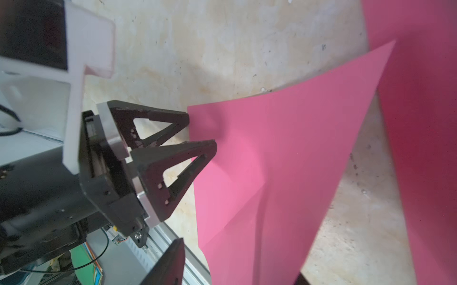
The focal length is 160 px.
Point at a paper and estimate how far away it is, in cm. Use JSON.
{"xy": [284, 135], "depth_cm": 14.6}
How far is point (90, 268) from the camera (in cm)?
50.0
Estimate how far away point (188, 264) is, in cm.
25.3
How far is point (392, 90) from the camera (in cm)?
10.4
